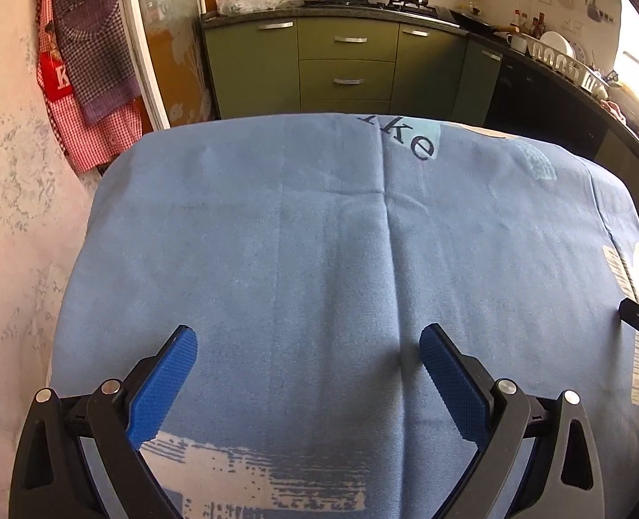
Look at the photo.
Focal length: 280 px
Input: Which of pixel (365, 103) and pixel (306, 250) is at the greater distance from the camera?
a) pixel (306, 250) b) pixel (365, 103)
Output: b
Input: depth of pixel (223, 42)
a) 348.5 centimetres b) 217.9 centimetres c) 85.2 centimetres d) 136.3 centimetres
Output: c
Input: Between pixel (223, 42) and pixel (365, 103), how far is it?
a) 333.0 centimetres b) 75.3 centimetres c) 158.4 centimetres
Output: b
